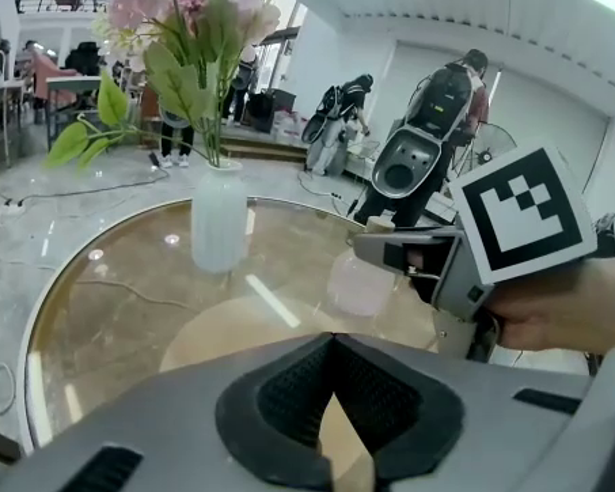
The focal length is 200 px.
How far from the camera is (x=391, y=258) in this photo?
166 mm

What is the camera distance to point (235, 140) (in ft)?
8.41

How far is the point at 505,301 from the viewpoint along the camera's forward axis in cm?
9.5

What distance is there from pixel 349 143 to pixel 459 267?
9.822ft

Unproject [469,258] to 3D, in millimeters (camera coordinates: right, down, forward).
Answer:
(102, 10, 107)

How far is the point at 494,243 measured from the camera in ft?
0.28

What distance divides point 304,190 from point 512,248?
2.07 metres

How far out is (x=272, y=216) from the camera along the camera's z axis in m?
0.48

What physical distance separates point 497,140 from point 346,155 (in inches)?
83.74

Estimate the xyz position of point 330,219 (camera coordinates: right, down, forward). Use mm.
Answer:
(57, -66, 500)

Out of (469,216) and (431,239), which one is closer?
(469,216)

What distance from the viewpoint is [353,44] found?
8.425ft

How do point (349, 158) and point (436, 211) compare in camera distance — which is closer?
point (436, 211)

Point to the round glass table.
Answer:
(101,322)

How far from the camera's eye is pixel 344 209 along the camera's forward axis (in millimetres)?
1898

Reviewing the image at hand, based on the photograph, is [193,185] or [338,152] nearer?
[193,185]

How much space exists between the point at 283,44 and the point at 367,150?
391.9 cm

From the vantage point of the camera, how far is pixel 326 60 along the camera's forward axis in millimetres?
2967
